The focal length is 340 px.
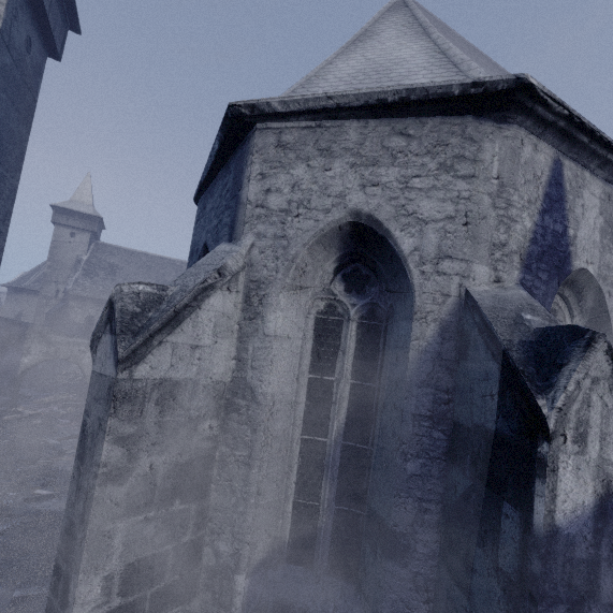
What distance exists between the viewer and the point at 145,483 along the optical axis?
2945mm

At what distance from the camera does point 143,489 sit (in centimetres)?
293

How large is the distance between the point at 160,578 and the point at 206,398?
64.5 inches

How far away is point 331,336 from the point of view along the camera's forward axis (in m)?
3.84

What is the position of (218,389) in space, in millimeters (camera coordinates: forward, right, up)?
(3485, -900, -846)

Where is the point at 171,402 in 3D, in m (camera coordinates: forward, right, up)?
(3.10, -1.23, -0.87)

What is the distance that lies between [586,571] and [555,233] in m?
3.01

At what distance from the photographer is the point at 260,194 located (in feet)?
12.3

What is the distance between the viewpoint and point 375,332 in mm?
3716

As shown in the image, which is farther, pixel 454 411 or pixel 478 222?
pixel 478 222

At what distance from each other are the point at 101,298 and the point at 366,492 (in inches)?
1391

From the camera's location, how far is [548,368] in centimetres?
209

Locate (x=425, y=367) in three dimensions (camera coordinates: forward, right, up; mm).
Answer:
(3068, 1071, -552)

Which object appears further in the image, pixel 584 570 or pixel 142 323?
pixel 142 323

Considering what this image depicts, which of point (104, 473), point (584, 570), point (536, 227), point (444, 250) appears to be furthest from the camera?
point (536, 227)

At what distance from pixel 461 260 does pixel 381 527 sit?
101 inches

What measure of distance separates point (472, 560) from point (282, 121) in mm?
4304

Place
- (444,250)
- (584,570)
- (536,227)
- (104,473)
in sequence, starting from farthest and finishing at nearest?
(536,227)
(444,250)
(104,473)
(584,570)

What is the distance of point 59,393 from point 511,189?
24.4 metres

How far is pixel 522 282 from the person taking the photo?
3.31 metres

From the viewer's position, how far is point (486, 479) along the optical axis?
7.76 ft

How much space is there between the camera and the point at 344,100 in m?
3.53

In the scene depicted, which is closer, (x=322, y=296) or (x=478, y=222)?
(x=478, y=222)
